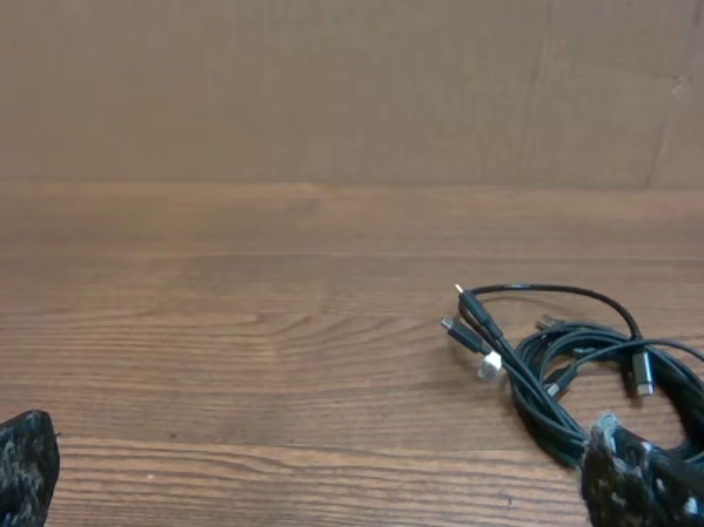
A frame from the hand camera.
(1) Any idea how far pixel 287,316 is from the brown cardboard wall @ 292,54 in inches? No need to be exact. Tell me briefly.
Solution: Approximately 11 inches.
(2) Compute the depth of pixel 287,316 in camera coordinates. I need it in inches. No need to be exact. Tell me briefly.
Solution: That's 16 inches.
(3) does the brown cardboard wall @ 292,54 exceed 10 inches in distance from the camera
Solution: Yep
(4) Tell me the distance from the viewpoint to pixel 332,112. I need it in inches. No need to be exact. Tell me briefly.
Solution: Its depth is about 22 inches.
